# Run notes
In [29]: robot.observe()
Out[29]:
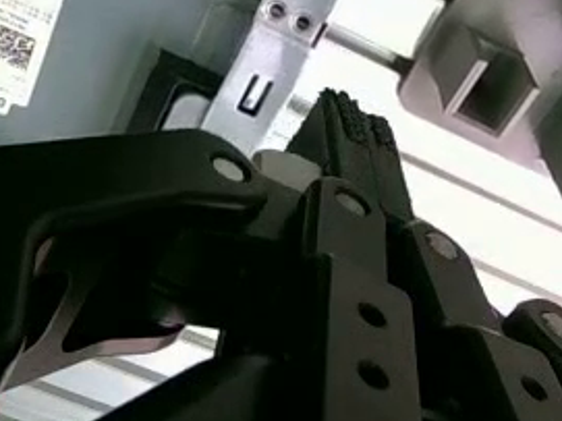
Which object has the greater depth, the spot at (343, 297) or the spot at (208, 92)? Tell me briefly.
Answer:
The spot at (208, 92) is deeper.
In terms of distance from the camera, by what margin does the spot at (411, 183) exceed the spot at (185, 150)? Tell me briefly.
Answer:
That's about 30.0 cm.
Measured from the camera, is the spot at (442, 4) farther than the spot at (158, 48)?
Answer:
yes
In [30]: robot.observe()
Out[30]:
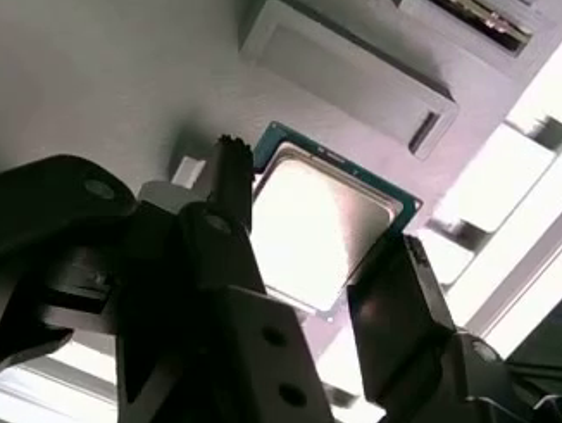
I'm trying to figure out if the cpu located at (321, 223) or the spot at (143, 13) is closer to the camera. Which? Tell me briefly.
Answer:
The cpu located at (321, 223) is the nearer one.
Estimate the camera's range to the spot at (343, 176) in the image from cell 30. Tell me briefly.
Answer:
14.3 cm or so.
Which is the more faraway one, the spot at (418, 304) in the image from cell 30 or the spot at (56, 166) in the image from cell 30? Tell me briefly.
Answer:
The spot at (418, 304) in the image from cell 30, by depth.
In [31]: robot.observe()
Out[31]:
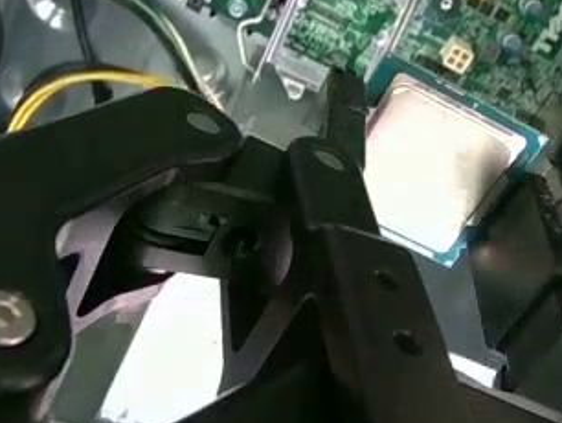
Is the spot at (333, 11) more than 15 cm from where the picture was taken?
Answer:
yes
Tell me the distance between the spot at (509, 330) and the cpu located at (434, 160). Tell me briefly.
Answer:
Somewhere around 3.8 cm.
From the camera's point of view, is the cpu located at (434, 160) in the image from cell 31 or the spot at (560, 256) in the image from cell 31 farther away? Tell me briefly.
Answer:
The farther one is the cpu located at (434, 160) in the image from cell 31.
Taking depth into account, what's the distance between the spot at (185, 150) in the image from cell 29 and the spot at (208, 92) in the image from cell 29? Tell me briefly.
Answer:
Close to 9.6 cm.
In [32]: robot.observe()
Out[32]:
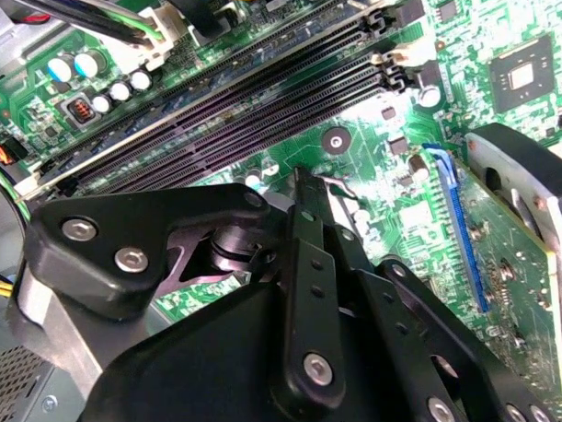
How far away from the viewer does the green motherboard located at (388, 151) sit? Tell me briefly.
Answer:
15.3 cm, roughly.
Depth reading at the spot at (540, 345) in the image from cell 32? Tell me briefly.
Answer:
Depth: 12.6 cm.
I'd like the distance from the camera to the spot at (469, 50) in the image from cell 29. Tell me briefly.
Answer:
Around 34.7 cm.
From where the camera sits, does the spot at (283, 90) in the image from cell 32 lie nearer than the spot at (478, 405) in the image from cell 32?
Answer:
no
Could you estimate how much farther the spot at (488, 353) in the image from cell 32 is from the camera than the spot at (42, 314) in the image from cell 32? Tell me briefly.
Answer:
by 2.2 cm
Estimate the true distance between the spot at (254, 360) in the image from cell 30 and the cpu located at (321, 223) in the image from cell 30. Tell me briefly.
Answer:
That's roughly 6.9 cm.
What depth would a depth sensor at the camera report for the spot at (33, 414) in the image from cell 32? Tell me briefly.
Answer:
It's 12.8 cm away.
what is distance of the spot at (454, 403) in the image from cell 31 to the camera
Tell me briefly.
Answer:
The camera is 7.3 cm from the spot at (454, 403) in the image from cell 31.
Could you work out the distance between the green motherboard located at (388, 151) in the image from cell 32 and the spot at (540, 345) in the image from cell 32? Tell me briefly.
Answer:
It comes to 8.9 cm.
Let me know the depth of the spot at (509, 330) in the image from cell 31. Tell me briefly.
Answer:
Estimated at 12.7 cm.
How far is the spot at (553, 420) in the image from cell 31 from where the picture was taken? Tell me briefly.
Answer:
Estimated at 8.6 cm.
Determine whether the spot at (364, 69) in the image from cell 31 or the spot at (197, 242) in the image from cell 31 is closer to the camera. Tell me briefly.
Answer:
Looks like the spot at (197, 242) in the image from cell 31.
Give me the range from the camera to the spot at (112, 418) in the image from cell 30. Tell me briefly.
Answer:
Approximately 25.9 cm.
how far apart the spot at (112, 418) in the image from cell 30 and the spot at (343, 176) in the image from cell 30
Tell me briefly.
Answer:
Looks like 16.5 cm.
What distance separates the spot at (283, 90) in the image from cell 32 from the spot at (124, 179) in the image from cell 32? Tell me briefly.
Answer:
Approximately 7.5 cm.
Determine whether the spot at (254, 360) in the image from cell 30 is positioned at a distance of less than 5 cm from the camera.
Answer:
no
